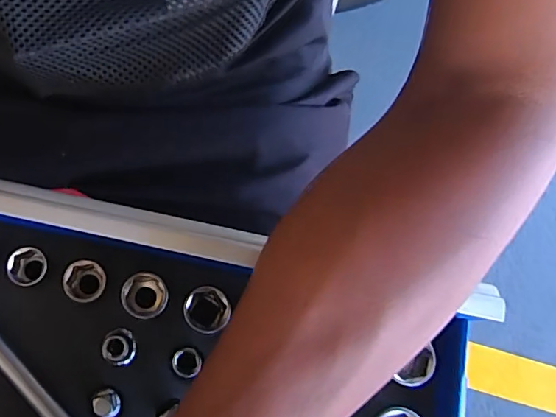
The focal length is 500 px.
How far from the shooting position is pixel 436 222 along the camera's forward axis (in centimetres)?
21.8

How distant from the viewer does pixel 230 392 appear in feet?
0.68

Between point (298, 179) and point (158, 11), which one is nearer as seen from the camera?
point (158, 11)

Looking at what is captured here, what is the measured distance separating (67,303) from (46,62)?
0.14 metres

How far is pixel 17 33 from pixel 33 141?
102 millimetres

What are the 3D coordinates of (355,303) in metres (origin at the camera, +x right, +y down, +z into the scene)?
(0.031, 0.039, 0.212)

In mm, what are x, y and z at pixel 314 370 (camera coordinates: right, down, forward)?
(14, 67, 209)

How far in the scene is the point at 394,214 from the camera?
0.21 m

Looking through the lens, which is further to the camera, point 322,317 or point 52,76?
point 52,76

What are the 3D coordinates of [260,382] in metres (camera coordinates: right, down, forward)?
(-0.008, 0.072, 0.205)

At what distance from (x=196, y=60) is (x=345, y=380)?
210 millimetres

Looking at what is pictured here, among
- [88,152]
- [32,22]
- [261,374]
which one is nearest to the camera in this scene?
[261,374]

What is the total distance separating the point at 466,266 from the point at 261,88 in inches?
8.13

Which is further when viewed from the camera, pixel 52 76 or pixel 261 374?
pixel 52 76

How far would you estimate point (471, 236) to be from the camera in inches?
8.63

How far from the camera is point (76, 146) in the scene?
1.145 feet

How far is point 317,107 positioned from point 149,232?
0.19 meters

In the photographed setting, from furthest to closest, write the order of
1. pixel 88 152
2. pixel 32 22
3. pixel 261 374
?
pixel 88 152
pixel 32 22
pixel 261 374

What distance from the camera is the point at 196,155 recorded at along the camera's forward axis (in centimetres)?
37.0

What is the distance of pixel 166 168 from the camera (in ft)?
1.21

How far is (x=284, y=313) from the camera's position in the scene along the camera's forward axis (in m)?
0.21

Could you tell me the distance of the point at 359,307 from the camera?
21.2 centimetres

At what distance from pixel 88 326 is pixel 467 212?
0.21 meters
